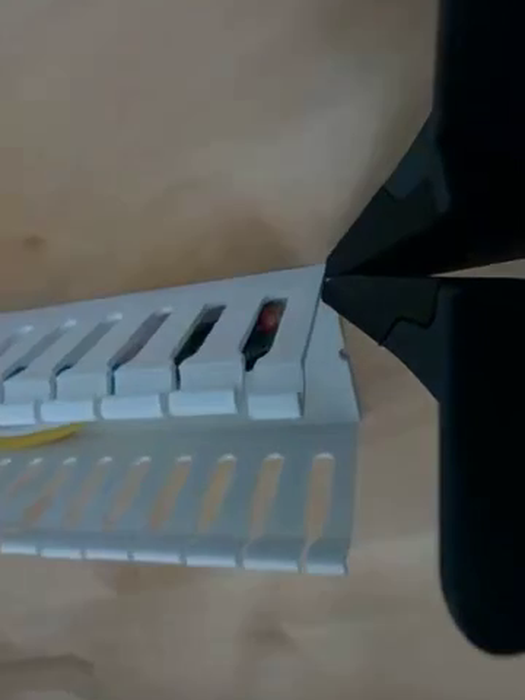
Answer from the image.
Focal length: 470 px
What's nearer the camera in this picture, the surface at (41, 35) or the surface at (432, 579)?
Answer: The surface at (41, 35), I think.
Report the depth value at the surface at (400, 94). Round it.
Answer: Close to 9 centimeters.
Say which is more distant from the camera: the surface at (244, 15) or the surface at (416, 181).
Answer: The surface at (244, 15) is further away.
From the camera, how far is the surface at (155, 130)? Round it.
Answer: Estimated at 10 centimeters.
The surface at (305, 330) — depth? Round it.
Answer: Approximately 10 centimeters.
